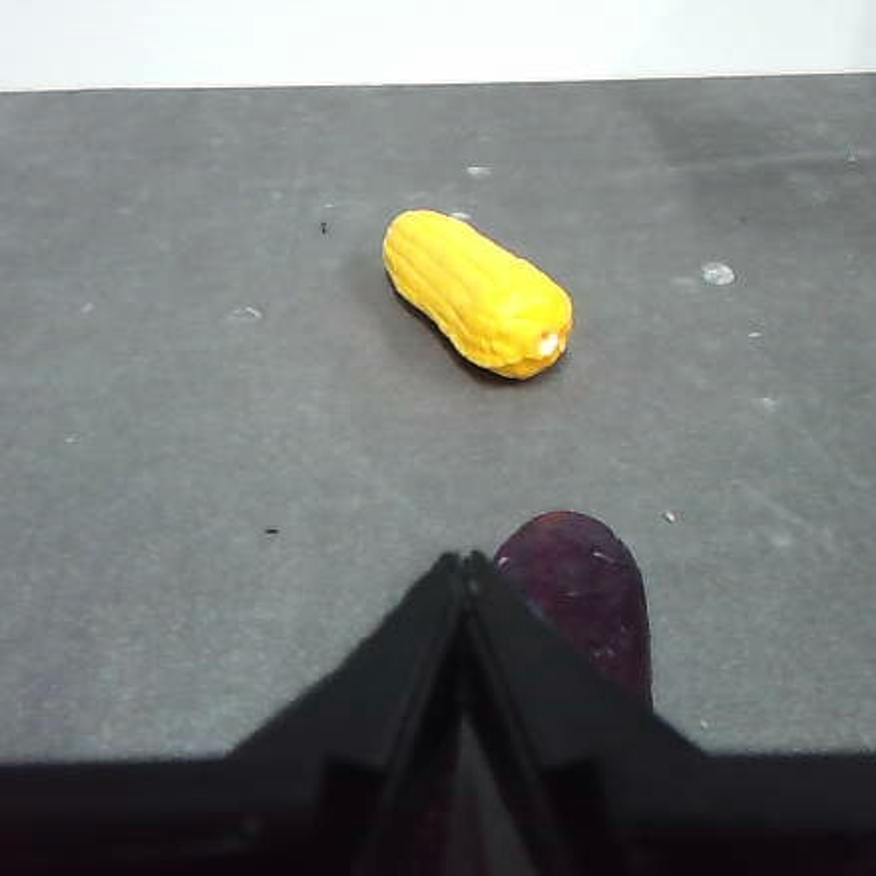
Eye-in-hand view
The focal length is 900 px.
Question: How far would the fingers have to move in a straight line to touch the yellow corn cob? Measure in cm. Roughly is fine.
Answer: ~25 centimeters

